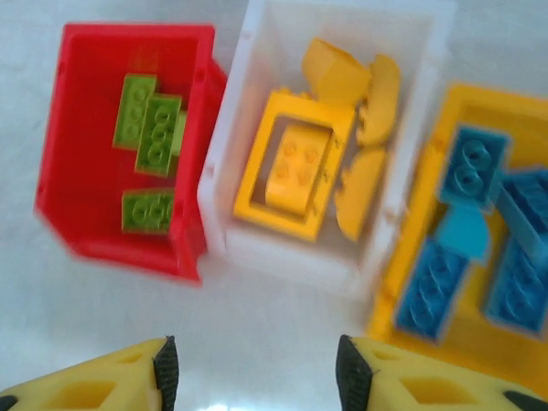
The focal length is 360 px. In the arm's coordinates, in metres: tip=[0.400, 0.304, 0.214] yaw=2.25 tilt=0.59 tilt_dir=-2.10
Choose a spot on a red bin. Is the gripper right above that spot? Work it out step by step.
Red bin: at (136, 35)
Where the gripper would land: (313, 285)
Gap right in the picture: about -0.111 m
Gap up in the picture: about 0.178 m
Picture right, in the arm's axes = (cos(yaw), sin(yaw)) = (cos(2.25), sin(2.25)) = (-0.628, 0.778)
Picture up, in the arm's axes = (-sin(yaw), cos(yaw)) = (-0.778, -0.628)
Move = gap right * picture right + gap up * picture up = -0.111 * (-0.628, 0.778) + 0.178 * (-0.778, -0.628) = (-0.069, -0.198) m
Goal = tip + move = (0.400, 0.304) + (-0.069, -0.198) = (0.331, 0.106) m
Distance to move = sqrt((-0.069)^2 + (-0.198)^2) = 0.210 m
Lined up (within 0.02 m)? 0.210 >= 0.02, so no
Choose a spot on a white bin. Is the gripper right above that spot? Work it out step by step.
White bin: at (292, 261)
Where the gripper would land: (313, 285)
Gap right in the picture: about -0.011 m
Gap up in the picture: about 0.021 m
Picture right, in the arm's axes = (cos(yaw), sin(yaw)) = (cos(2.25), sin(2.25)) = (-0.628, 0.778)
Picture up, in the arm's axes = (-sin(yaw), cos(yaw)) = (-0.778, -0.628)
Move = gap right * picture right + gap up * picture up = -0.011 * (-0.628, 0.778) + 0.021 * (-0.778, -0.628) = (-0.009, -0.022) m
Goal = tip + move = (0.400, 0.304) + (-0.009, -0.022) = (0.391, 0.282) m
Distance to move = sqrt((-0.009)^2 + (-0.022)^2) = 0.024 m
Lined up (within 0.02 m)? 0.024 >= 0.02, so no
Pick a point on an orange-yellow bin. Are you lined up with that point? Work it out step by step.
Orange-yellow bin: at (392, 275)
Where the gripper would land: (313, 285)
Gap right in the picture: about 0.049 m
Gap up in the picture: about 0.013 m
Picture right, in the arm's axes = (cos(yaw), sin(yaw)) = (cos(2.25), sin(2.25)) = (-0.628, 0.778)
Picture up, in the arm's axes = (-sin(yaw), cos(yaw)) = (-0.778, -0.628)
Move = gap right * picture right + gap up * picture up = 0.049 * (-0.628, 0.778) + 0.013 * (-0.778, -0.628) = (-0.041, 0.030) m
Goal = tip + move = (0.400, 0.304) + (-0.041, 0.030) = (0.359, 0.334) m
Distance to move = sqrt((-0.041)^2 + 0.030^2) = 0.051 m
Lined up (within 0.02 m)? 0.051 >= 0.02, so no
